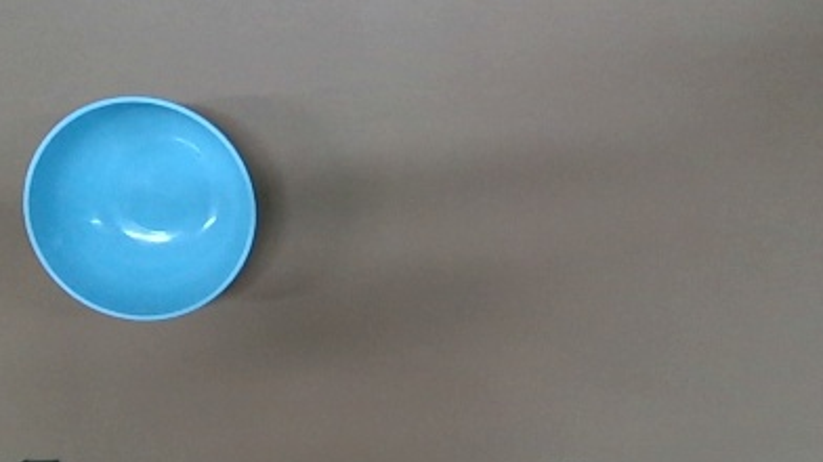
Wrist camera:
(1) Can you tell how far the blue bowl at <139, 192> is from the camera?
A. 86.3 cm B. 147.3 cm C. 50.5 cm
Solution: C.
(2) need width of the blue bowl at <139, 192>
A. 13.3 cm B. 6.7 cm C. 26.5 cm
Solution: A.
